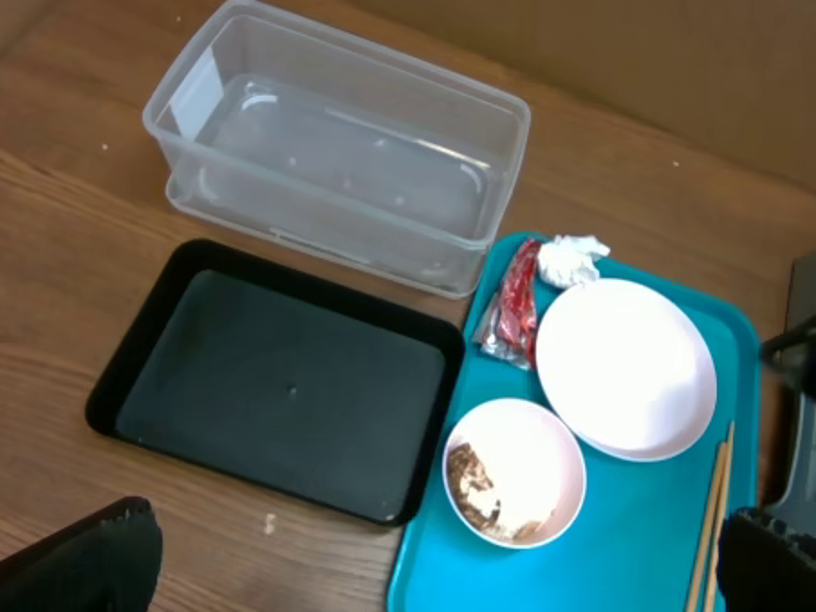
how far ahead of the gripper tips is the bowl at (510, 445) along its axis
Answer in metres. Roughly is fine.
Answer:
0.34 metres
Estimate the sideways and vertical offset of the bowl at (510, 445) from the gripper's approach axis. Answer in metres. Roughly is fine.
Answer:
Right by 0.06 metres, down by 0.25 metres
